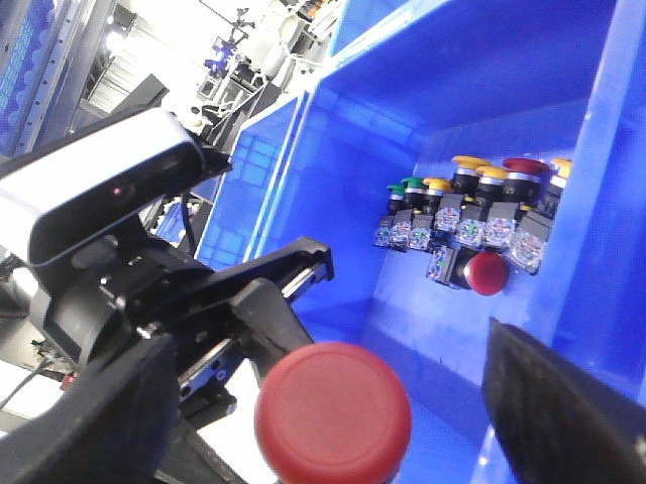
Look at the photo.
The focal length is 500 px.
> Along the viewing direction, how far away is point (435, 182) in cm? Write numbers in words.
fifty-two centimetres
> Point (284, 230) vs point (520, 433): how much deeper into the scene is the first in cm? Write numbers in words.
forty-eight centimetres
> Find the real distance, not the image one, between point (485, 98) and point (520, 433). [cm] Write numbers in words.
forty-two centimetres
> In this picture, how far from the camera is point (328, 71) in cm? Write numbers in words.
fifty-five centimetres
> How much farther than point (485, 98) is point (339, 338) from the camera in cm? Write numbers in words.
fourteen centimetres
